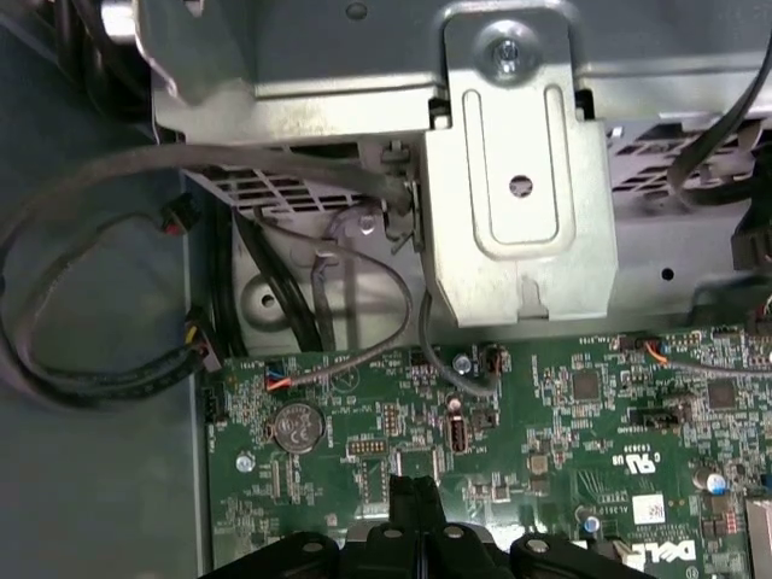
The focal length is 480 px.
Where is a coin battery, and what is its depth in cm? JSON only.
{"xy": [296, 425], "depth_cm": 19.7}
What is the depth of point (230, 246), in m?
0.224
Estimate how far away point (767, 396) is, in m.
0.202
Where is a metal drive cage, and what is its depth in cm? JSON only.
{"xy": [519, 181], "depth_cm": 12.6}
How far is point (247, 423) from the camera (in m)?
0.203
